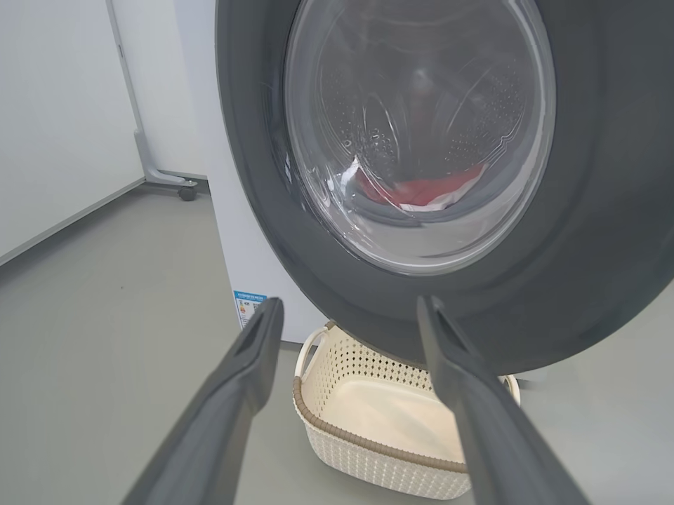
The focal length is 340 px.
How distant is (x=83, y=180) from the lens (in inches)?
40.89

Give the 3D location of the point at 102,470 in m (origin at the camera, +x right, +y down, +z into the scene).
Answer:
(-0.348, 0.324, 0.488)

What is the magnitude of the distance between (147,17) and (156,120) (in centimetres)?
29.8

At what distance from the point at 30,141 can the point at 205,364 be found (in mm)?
757

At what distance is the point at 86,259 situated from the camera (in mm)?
960

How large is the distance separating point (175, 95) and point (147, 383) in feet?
2.964

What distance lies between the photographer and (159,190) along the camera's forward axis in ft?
4.510

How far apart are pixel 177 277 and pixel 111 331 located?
21.2 centimetres

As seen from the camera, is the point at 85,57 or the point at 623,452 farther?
the point at 85,57

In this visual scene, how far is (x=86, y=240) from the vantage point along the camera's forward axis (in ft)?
3.418

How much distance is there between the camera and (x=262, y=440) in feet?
1.760

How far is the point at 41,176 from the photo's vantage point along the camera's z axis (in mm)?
919

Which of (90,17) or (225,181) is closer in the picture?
(225,181)

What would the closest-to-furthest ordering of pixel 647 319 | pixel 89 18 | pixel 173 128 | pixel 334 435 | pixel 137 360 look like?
pixel 334 435
pixel 137 360
pixel 647 319
pixel 89 18
pixel 173 128

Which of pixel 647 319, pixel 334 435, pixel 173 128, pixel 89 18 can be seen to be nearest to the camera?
pixel 334 435

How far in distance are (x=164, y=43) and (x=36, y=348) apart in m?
0.891

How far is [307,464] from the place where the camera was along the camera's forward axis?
0.508 m

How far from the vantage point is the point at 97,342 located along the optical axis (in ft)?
2.315

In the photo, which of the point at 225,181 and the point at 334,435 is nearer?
the point at 334,435

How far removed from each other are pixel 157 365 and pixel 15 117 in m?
0.721

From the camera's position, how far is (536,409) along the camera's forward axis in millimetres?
592

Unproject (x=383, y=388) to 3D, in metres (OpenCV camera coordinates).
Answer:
(0.086, 0.252, 0.618)

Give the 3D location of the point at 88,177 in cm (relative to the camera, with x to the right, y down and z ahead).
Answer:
(-75.3, -22.7, 105.1)
